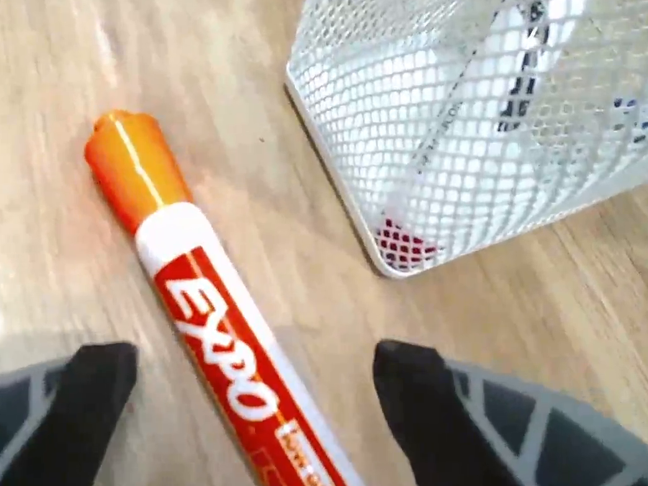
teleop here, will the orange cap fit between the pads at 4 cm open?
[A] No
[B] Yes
B

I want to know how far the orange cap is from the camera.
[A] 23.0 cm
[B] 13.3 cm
B

